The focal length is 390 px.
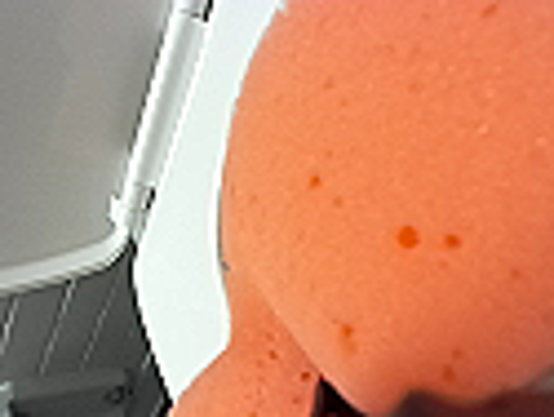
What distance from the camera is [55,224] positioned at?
0.303 meters

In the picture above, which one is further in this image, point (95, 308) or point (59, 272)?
point (95, 308)

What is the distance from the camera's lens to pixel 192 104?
287 mm

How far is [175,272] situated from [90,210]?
8.8 centimetres

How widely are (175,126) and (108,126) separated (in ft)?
0.164

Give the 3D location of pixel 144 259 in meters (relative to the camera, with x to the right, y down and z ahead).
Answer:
(-0.106, 0.041, 0.314)

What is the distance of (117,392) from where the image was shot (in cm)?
90.0

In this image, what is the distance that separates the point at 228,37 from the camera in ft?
0.854

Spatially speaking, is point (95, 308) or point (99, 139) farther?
point (95, 308)

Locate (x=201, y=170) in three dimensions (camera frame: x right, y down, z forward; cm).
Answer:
(-5.4, -2.7, 28.1)

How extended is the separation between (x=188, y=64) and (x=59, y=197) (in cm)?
14.0

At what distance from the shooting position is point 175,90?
288 millimetres

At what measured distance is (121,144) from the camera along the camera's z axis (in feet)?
0.996

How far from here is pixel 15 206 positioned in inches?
11.40

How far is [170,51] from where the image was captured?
11.15 inches

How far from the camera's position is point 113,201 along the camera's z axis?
313 mm

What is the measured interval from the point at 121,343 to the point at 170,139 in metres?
0.728

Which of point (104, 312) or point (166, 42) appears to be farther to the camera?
point (104, 312)

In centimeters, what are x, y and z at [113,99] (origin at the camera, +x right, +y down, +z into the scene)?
(-12.0, -8.0, 29.1)

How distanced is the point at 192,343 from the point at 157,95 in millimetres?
179

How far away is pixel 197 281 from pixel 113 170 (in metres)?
0.114
